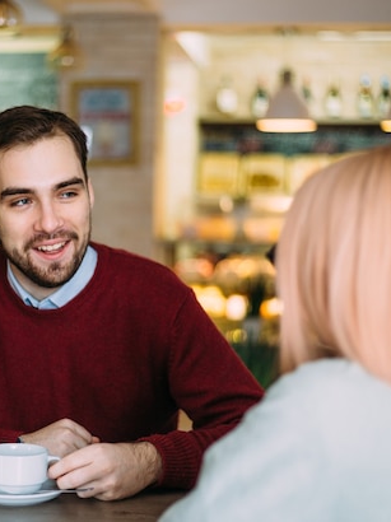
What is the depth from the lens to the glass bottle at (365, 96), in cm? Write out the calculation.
Opposite edges: (366, 74), (366, 118)
Real size across the view ≈ 36.2 cm
Apparent size = 118 − 74 = 44 px
Focal length ≈ 1010 px
Distance = focal length × real size / apparent size = 1010 × 36.2 / 44 = 831.0 cm
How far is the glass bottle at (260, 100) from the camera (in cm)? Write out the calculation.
Opposite edges: (261, 82), (254, 117)
Real size across the view ≈ 29.8 cm
Apparent size = √((261 − 254)² + (117 − 82)²) = 36 px
Distance = focal length × real size / apparent size = 1010 × 29.8 / 36 = 836.1 cm
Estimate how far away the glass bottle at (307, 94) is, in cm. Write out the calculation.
Opposite edges: (304, 79), (311, 105)
Real size across the view ≈ 23.1 cm
Apparent size = √((311 − 304)² + (105 − 79)²) = 27 px
Distance = focal length × real size / apparent size = 1010 × 23.1 / 27 = 864.1 cm
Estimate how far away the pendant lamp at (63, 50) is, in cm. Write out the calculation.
Opposite edges: (64, 25), (64, 69)
Real size across the view ≈ 25.2 cm
Apparent size = 69 − 25 = 44 px
Distance = focal length × real size / apparent size = 1010 × 25.2 / 44 = 578.5 cm
